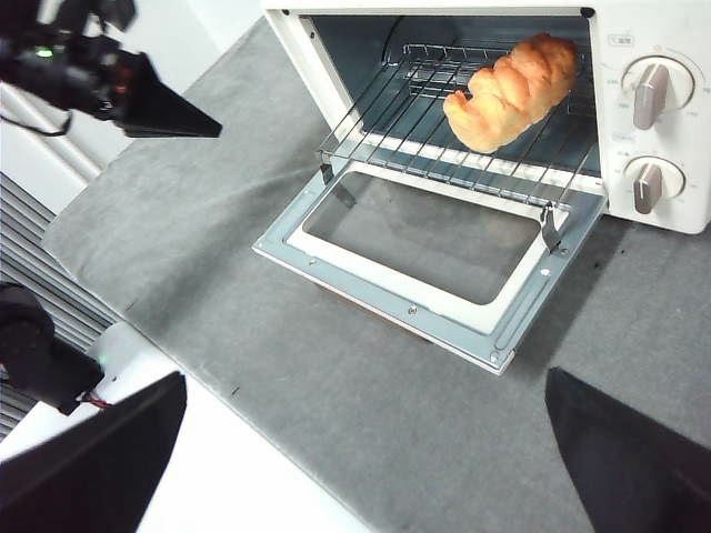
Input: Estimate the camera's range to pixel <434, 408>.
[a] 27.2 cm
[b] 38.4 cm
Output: [b] 38.4 cm
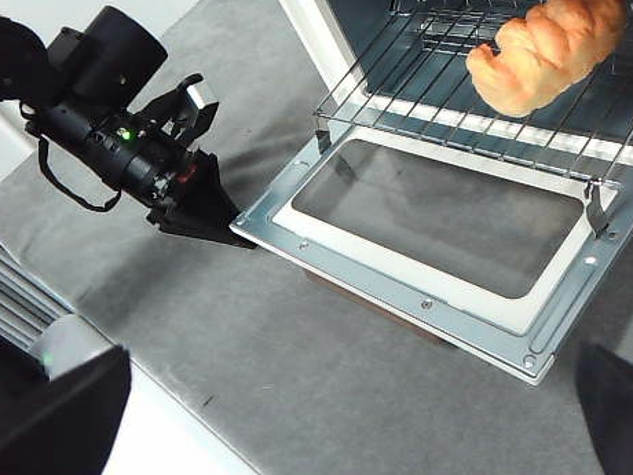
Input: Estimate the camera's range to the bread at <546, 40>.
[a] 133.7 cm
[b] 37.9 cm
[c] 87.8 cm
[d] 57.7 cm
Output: [b] 37.9 cm
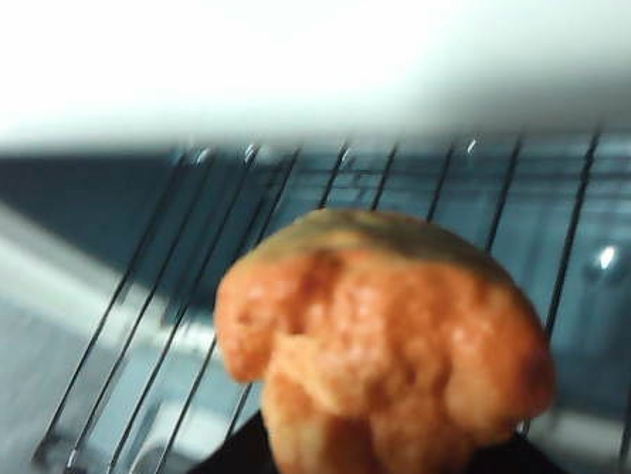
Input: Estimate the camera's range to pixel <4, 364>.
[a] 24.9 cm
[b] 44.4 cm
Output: [b] 44.4 cm
